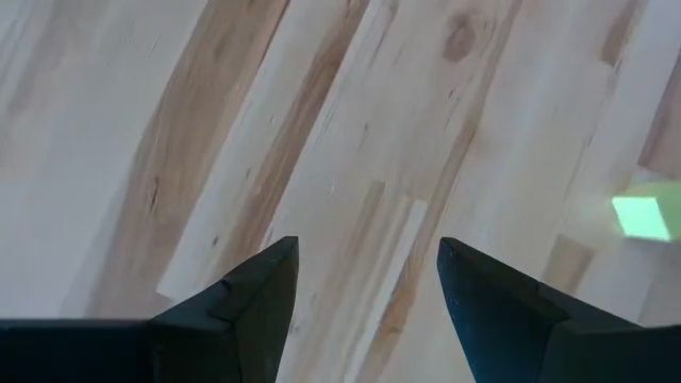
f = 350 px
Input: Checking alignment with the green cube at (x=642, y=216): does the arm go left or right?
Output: Should be right.
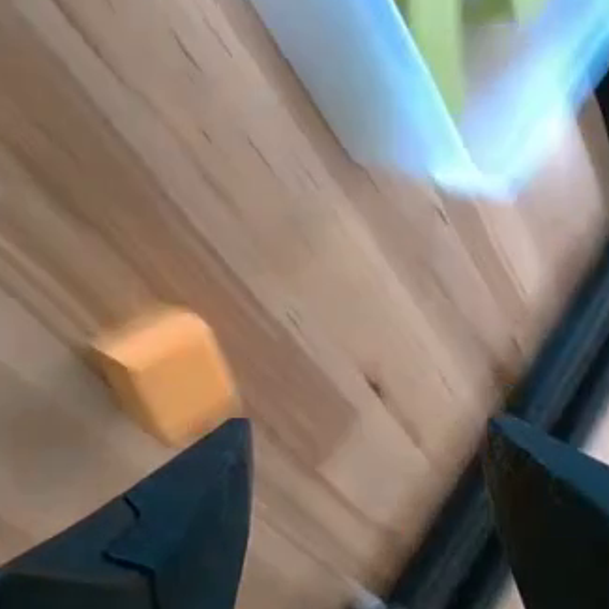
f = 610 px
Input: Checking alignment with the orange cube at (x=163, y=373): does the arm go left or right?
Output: Should be left.
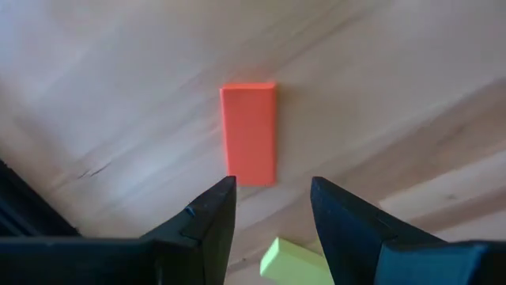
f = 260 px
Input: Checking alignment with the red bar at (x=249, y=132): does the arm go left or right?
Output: Should be left.
